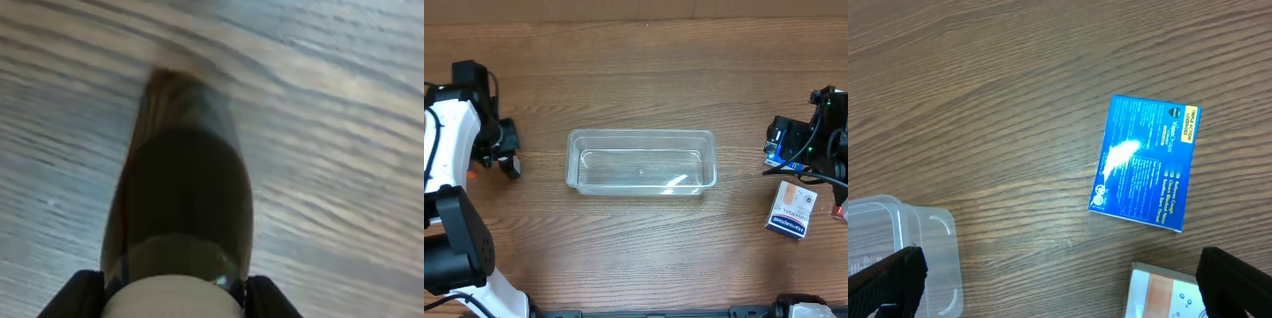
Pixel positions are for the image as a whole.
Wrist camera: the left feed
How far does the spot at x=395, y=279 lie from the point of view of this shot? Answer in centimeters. That's 19.8 centimeters.
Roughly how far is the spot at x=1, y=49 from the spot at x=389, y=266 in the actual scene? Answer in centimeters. Estimated: 16.6 centimeters.
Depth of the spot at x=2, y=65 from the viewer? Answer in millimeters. About 157 millimeters.
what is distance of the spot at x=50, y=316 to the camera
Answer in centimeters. The depth is 7.2 centimeters.
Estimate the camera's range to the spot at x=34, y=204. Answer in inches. It's about 7.1 inches away.
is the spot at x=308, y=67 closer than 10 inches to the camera Yes.
